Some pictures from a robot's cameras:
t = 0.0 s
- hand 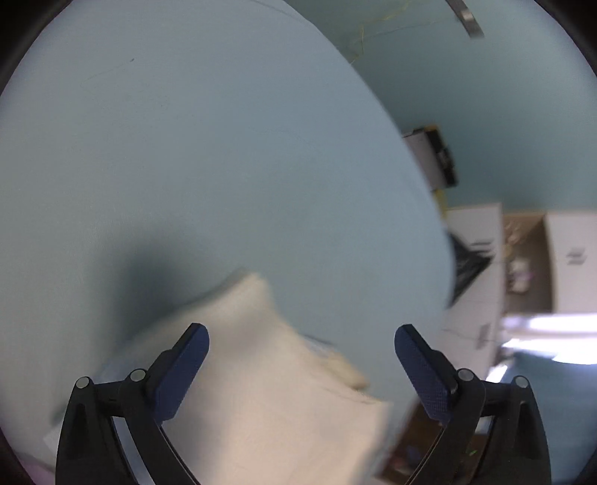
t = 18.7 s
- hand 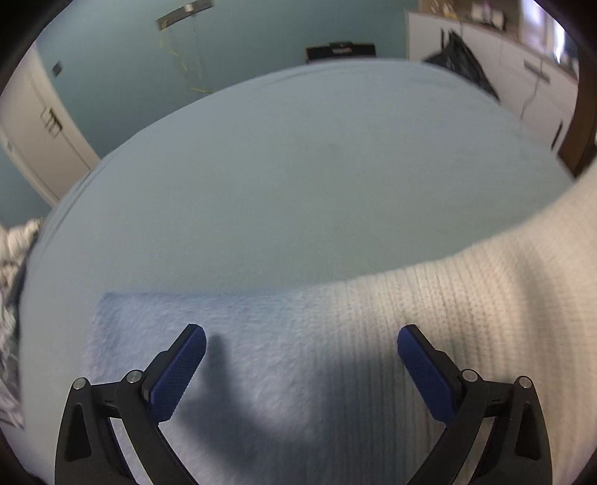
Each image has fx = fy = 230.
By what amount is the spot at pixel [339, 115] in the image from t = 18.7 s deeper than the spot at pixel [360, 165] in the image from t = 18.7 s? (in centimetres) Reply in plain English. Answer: Approximately 6.3 cm.
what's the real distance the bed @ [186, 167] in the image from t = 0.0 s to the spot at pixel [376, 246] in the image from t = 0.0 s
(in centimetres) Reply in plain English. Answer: The distance is about 36.9 cm.
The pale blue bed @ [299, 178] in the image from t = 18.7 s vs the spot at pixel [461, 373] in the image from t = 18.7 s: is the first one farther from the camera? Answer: yes
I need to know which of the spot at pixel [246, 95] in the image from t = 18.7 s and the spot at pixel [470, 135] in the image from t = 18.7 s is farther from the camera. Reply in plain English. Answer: Looks like the spot at pixel [246, 95] in the image from t = 18.7 s.
